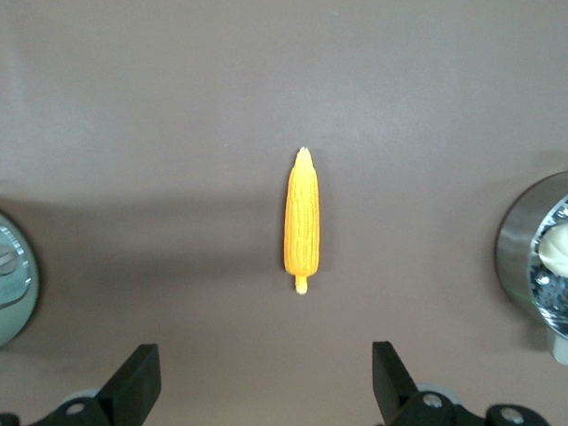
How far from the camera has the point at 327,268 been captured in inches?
21.46

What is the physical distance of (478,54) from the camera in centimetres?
48.6

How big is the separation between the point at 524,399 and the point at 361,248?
1.213ft

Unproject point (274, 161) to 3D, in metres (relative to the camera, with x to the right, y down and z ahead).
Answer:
(-0.014, -0.075, 0.522)

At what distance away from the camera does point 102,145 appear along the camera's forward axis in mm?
527

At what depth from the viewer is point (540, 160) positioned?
1.659 feet

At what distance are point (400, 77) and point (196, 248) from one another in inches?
15.07

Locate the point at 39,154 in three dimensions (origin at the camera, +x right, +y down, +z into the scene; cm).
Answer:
(-35.8, -8.6, 53.3)

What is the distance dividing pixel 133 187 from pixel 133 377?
45.5cm

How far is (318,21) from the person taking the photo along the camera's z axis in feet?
1.600

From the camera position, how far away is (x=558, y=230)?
50.4 centimetres

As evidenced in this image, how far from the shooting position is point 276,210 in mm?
534

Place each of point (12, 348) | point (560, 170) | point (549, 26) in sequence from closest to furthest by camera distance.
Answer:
point (549, 26), point (560, 170), point (12, 348)

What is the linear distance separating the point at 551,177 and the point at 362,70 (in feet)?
1.021

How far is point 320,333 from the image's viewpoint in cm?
56.2

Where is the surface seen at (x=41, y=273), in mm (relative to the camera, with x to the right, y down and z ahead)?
(-376, 93, 562)

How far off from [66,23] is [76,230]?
0.291 meters

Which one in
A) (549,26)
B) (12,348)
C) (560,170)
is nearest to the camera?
(549,26)

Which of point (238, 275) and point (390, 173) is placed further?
point (238, 275)

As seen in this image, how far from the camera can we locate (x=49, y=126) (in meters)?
0.525

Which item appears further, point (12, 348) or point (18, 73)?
point (12, 348)

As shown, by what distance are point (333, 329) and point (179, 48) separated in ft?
1.537

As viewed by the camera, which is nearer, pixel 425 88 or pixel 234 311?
pixel 425 88
